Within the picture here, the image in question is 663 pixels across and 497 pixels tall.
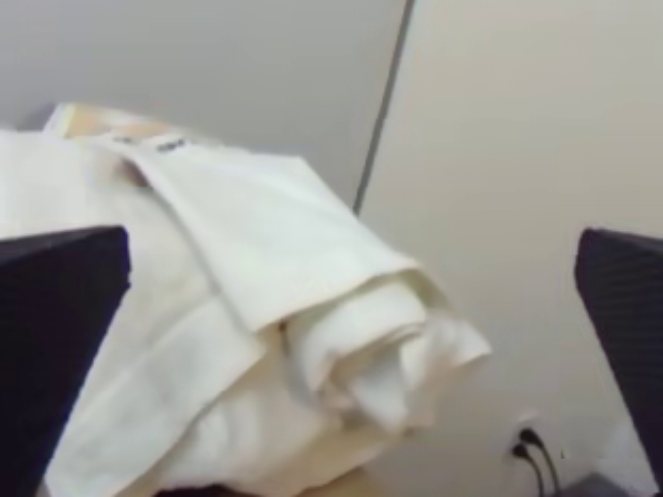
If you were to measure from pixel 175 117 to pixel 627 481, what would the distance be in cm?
142.4

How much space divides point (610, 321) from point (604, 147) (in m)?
1.063

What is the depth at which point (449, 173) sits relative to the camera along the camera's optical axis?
0.904 metres

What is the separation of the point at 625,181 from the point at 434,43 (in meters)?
0.533

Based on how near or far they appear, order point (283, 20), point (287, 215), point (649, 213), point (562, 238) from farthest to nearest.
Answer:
point (649, 213) > point (562, 238) > point (283, 20) > point (287, 215)

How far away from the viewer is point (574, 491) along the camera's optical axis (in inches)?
61.84

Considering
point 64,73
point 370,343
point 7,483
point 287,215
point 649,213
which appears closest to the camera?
point 7,483

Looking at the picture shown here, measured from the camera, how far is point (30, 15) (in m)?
0.549

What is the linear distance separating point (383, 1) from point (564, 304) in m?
0.686

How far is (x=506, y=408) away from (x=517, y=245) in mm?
362

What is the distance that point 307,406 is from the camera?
28.9 cm

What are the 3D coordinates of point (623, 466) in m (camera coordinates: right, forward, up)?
(0.669, 1.591, -0.550)

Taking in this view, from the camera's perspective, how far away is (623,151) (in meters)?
1.114

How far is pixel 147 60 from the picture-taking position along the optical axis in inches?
24.65

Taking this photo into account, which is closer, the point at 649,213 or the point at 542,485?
the point at 649,213

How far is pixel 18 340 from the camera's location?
7.9 cm

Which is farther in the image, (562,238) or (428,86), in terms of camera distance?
(562,238)

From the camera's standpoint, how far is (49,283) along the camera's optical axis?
8.5cm

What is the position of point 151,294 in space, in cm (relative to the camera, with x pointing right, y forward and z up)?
(-6.4, 26.1, -1.8)

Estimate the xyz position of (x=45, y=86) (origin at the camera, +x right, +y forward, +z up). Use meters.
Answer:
(-0.247, 0.585, 0.130)

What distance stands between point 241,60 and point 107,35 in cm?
13.7

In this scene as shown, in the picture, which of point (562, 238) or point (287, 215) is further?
point (562, 238)

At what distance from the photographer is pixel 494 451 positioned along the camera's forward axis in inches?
51.45
